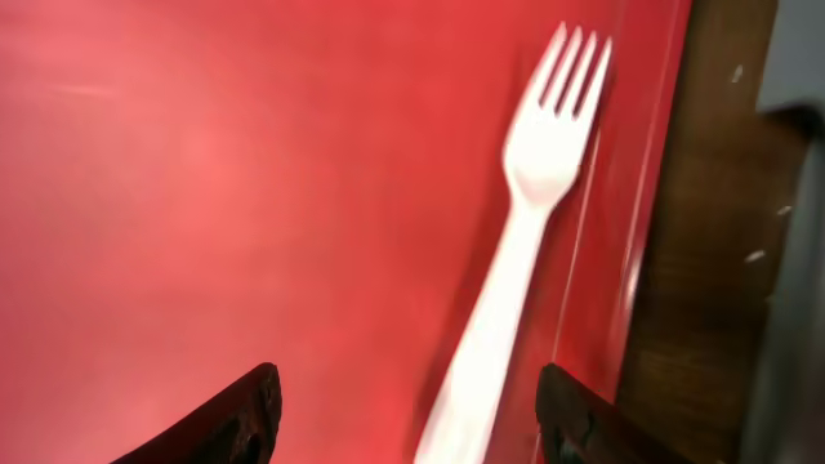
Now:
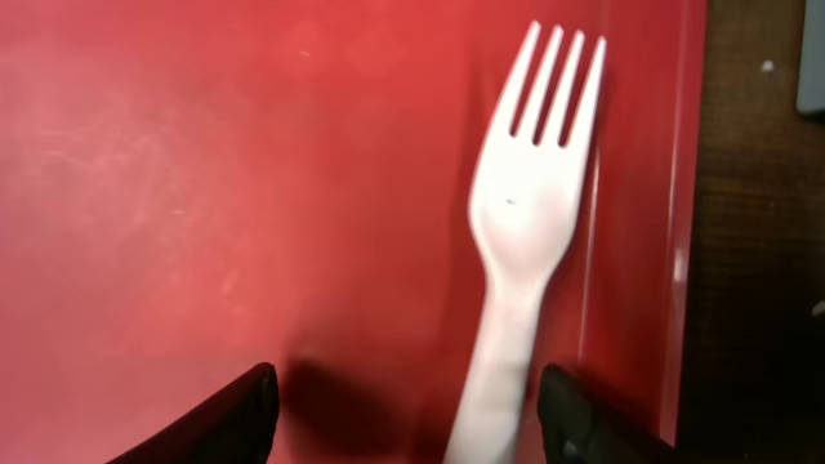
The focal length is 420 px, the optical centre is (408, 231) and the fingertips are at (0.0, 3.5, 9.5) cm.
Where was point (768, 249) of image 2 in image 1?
[720, 210]
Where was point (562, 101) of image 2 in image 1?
[576, 83]
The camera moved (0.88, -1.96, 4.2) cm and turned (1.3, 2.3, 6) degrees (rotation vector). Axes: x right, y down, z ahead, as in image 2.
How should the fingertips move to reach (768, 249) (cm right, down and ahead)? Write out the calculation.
Match in image 1: (720, 210)
Lens distortion: small
Without the rotation = (720, 210) rotated by (-1.3, -2.3, -6) degrees = (691, 189)
Parallax in x = 691 − 768 = -77 px
Pixels from centre = 691 − 408 = 283 px
Depth = (focal length × move right − pixels from centre × move ahead) / parallax = (420 × 0.88 − 283 × 4.2) / (-77) = (369.6 − 1188.6) / (-77) = -819 / (-77) = 10.6 cm
Right of the camera = (x − centre x) × depth / focal length = (768 − 408) × 10.6 / 420 = 9.1 cm
Down from the camera = (y − centre y) × depth / focal length = (249 − 231) × 10.6 / 420 = 0.5 cm
From the fingertips = (right, down, depth) − fingertips = (9.1, 0.5, 10.6) − (0.0, 3.5, 9.5) = (9.1, -3.0, 1.1) cm
If I closed now, would that point be between the fingertips? no
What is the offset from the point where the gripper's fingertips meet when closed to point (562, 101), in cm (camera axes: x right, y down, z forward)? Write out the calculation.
Match in image 1: (576, 83)
Lens distortion: small, but there's too little parallax to triangulate reliably
Depth by eye ≈ 9.9 cm
Right of the camera = (x − centre x) × depth / focal length = (562 − 408) × 9.9 / 420 = 3.6 cm
Down from the camera = (y − centre y) × depth / focal length = (101 − 231) × 9.9 / 420 = -3.1 cm
From the fingertips = (right, down, depth) − fingertips = (3.6, -3.1, 9.9) − (0.0, 3.5, 9.5) = (3.6, -6.6, 0.4) cm
If I closed now, would that point be between the fingertips? no
